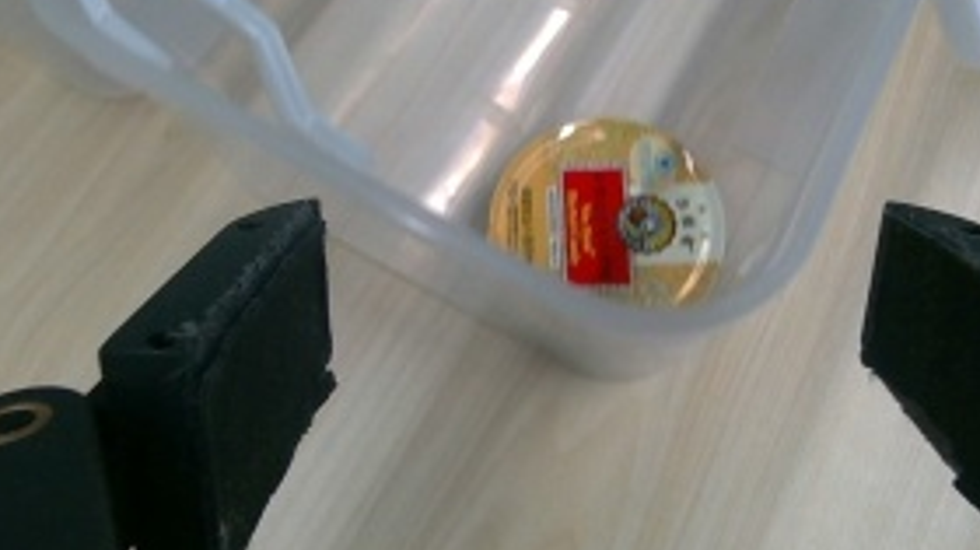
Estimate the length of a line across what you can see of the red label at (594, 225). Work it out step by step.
True span ≈ 3.5 cm
Opposite edges: (592, 168), (597, 284)
Span in pixels = √((597 - 592)² + (284 - 168)²) = 116 px
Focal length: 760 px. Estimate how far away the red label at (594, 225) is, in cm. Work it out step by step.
Distance = focal length × true span / span in pixels = 760 × 3.5 / 116 = 22.9 cm
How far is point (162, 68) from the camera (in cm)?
16.6
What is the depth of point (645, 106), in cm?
27.0
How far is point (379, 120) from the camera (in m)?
0.27
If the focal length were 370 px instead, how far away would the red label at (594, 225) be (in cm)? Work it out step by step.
Distance = focal length × true span / span in pixels = 370 × 3.5 / 116 = 11.2 cm
